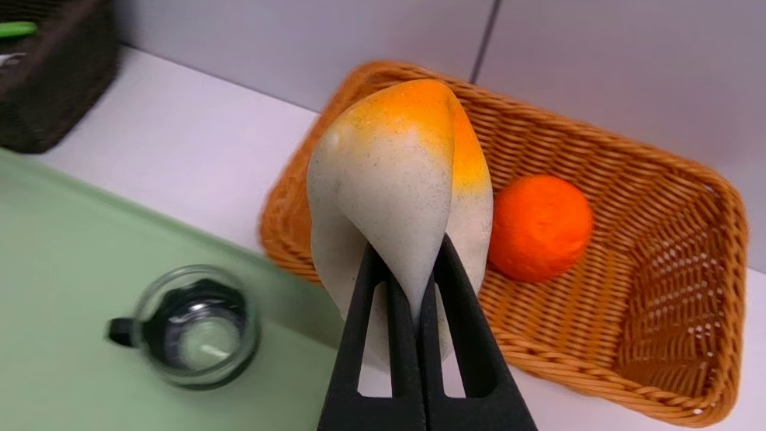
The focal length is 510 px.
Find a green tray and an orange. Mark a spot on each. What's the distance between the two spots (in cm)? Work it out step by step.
Green tray: at (14, 414), depth ~ 33.1 cm
Orange: at (538, 227), depth ~ 33.2 cm
Difference in the image plane ~ 36.8 cm
Depth difference = 33.2 - 33.1 = 0.1 cm
Total distance = sqrt(difference in the image plane**2 + depth difference**2) = sqrt(36.8**2 + 0.1**2) = 36.8 cm
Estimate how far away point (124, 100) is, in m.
0.480
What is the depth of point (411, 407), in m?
0.074
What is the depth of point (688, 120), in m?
0.339
